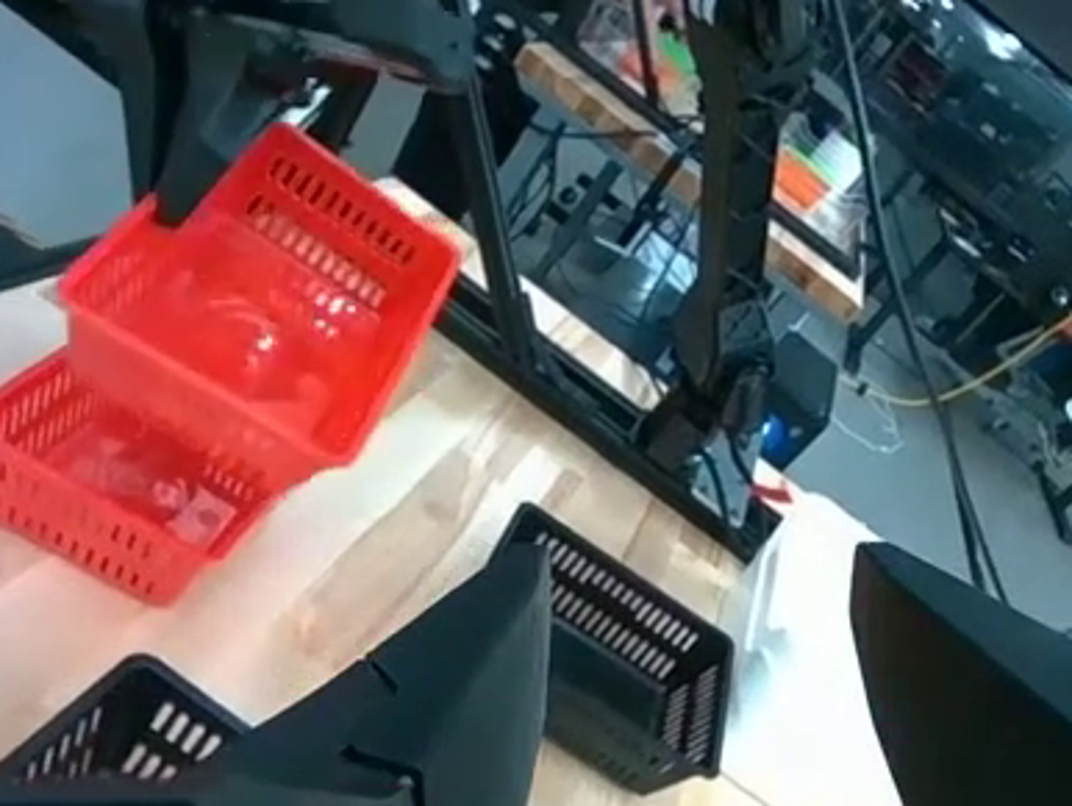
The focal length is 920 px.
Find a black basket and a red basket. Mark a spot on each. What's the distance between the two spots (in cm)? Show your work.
Black basket: pixel (640, 654), depth ≈ 54.4 cm
Red basket: pixel (251, 315), depth ≈ 38.3 cm
Offset in the image plane ≈ 24.3 cm
Depth offset = 54.4 - 38.3 = 16.1 cm
Distance = √(offset in the image plane² + depth offset²) = √(24.3² + 16.1²) = 29.1 cm
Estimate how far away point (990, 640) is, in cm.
7.8
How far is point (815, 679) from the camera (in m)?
0.487
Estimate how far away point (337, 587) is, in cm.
46.4
